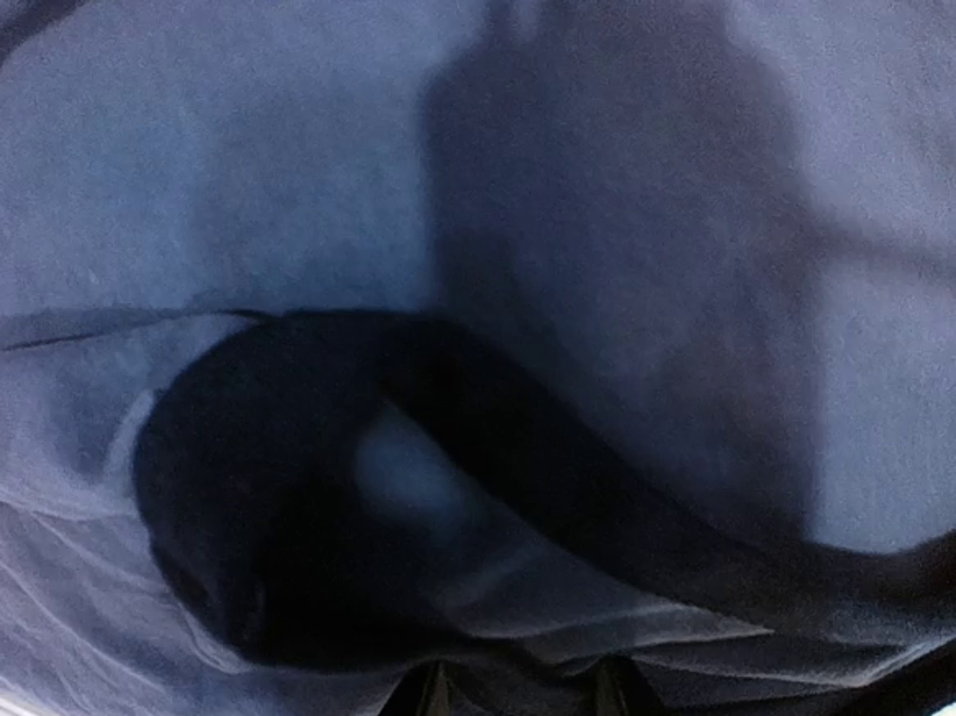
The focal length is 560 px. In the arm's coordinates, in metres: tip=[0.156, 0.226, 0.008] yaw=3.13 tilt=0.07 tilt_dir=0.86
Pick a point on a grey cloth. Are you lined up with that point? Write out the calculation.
Grey cloth: pixel (738, 220)
Spot straight below the gripper: (521, 679)
Gap right in the image ≈ 0.025 m
Gap up in the image ≈ 0.079 m
Image right, in the arm's axes = (cos(yaw), sin(yaw)) = (cos(3.13), sin(3.13)) = (-1.000, 0.012)
Image up, in the arm's axes = (-sin(yaw), cos(yaw)) = (-0.012, -1.000)
Move = gap right × image right + gap up × image up = 0.025 × (-1.000, 0.012) + 0.079 × (-0.012, -1.000) = (-0.026, -0.079) m
New position = tip + move = (0.156, 0.226) + (-0.026, -0.079) = (0.130, 0.147) m
Distance to move = √((-0.026)² + (-0.079)²) = 0.083 m
Lined up (within 0.02 m)? 0.083 ≥ 0.02, so no
